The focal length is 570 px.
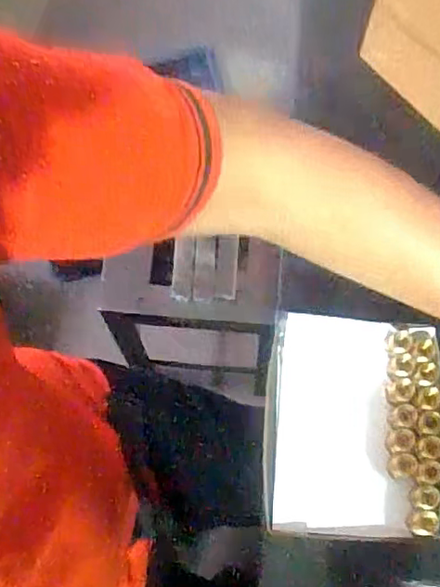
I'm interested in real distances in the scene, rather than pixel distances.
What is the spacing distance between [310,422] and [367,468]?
53 millimetres

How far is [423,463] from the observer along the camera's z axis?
0.37 m

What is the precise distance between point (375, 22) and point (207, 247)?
0.30 m

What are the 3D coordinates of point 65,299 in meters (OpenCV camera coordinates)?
(-0.189, 0.019, 0.726)

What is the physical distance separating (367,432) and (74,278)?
44.5 centimetres

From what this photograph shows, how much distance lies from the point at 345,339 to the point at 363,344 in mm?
13

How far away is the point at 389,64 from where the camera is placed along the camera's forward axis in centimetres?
53.4

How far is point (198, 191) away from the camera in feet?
0.96

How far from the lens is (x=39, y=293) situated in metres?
0.72

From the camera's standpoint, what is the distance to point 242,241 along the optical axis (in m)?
0.72

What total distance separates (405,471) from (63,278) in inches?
19.37

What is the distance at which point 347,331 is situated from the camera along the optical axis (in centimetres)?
41.6

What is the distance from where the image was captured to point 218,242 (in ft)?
2.36

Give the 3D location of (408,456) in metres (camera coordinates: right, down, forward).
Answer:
(0.128, 0.113, 0.368)

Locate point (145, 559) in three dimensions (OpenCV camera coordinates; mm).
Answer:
(-68, 245, 482)

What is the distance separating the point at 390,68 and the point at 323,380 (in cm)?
28.6

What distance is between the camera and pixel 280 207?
1.038ft

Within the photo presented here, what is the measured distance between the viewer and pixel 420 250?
0.31 m
